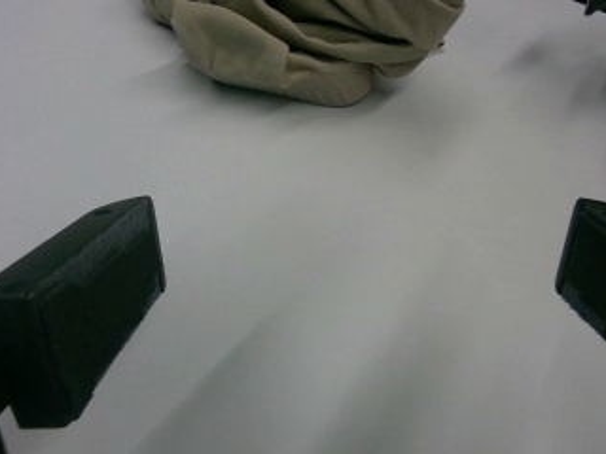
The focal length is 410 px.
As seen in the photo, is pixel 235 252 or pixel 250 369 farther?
pixel 235 252

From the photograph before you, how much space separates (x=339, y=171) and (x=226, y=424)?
0.373ft

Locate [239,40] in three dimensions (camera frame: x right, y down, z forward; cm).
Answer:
(-2.7, -8.1, 18.0)

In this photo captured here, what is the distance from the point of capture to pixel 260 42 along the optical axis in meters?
0.180

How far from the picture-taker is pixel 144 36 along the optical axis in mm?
236

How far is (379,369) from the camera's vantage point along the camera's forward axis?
4.86 inches

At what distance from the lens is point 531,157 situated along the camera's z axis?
0.712 ft

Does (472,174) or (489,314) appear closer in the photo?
(489,314)

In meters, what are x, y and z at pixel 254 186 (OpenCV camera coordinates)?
(-0.019, -0.017, 0.169)

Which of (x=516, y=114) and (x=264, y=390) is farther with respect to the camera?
(x=516, y=114)

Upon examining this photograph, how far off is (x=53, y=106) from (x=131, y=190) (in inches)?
2.49

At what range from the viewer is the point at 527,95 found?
0.268 meters

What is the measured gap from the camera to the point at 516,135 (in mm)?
231

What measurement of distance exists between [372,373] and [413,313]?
28 mm

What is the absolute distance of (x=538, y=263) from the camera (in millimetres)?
164

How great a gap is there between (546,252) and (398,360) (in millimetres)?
91

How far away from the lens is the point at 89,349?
2.66 inches
